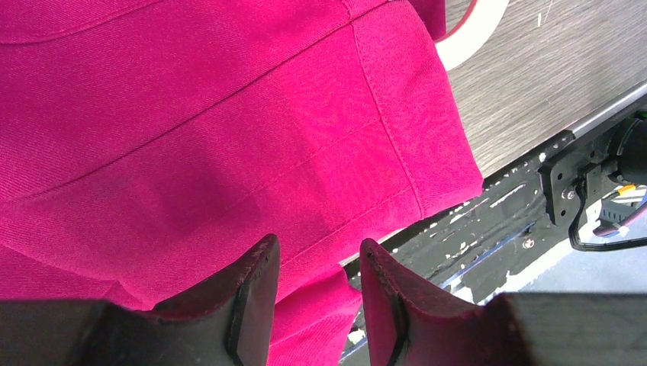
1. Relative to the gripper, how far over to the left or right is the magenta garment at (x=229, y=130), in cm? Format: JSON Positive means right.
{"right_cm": -4.1}
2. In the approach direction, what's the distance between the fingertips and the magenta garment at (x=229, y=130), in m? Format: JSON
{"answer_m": 0.034}
